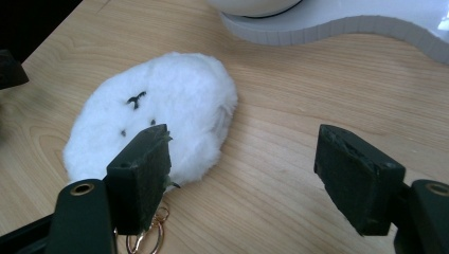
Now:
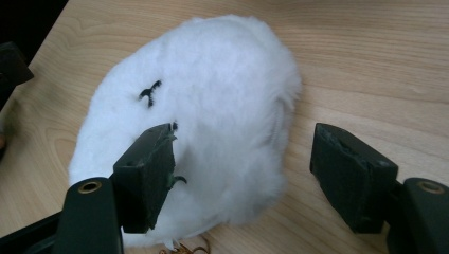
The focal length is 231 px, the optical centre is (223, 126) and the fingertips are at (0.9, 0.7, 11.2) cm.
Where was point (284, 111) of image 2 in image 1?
[225, 115]
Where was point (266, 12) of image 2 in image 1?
[223, 54]
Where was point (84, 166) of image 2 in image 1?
[78, 149]
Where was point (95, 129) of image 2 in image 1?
[89, 123]
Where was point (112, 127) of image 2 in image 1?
[104, 122]
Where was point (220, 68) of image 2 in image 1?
[187, 85]
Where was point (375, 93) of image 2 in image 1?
[281, 110]
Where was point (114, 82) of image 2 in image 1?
[108, 90]
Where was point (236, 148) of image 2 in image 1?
[192, 132]
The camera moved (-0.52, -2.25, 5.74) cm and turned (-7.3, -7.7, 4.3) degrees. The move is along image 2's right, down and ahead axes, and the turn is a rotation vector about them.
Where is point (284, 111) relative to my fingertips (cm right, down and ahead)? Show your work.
In image 1: (225, 115)
Lens distortion: small
Without the rotation = (225, 115) rotated by (7.3, 7.7, -4.3) degrees = (255, 84)
Parallax in x = 255 - 284 = -29 px
Pixels from centre = 255 - 223 = 32 px
Depth = (focal length * move right - pixels from centre * move ahead) / parallax = (231 * (-0.52) - 32 * 5.74) / (-29) = (-120.12 - 183.68) / (-29) = -303.8 / (-29) = 10.5 cm
Right of the camera = (x - centre x) * depth / focal length = (284 - 223) * 10.5 / 231 = 2.8 cm
Down from the camera = (y - centre y) * depth / focal length = (111 - 126) * 10.5 / 231 = -0.7 cm
From the fingertips = (right, down, depth) - fingertips = (2.8, -0.7, 10.5) - (0.9, 0.7, 11.2) = (1.9, -1.4, -0.7) cm
Is that point where the fingertips would close? maybe
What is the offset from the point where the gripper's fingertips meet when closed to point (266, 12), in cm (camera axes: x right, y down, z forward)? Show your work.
In image 1: (223, 54)
Lens distortion: small
Without the rotation = (223, 54) rotated by (7.3, 7.7, -4.3) degrees = (248, 18)
Parallax in x = 248 - 266 = -18 px
Pixels from centre = 248 - 223 = 25 px
Depth = (focal length * move right - pixels from centre * move ahead) / parallax = (231 * (-0.52) - 25 * 5.74) / (-18) = (-120.12 - 143.5) / (-18) = -263.62 / (-18) = 14.6 cm
Right of the camera = (x - centre x) * depth / focal length = (266 - 223) * 14.6 / 231 = 2.7 cm
Down from the camera = (y - centre y) * depth / focal length = (12 - 126) * 14.6 / 231 = -7.2 cm
From the fingertips = (right, down, depth) - fingertips = (2.7, -7.2, 14.6) - (0.9, 0.7, 11.2) = (1.8, -7.9, 3.4) cm
Is that point where the fingertips would close? no
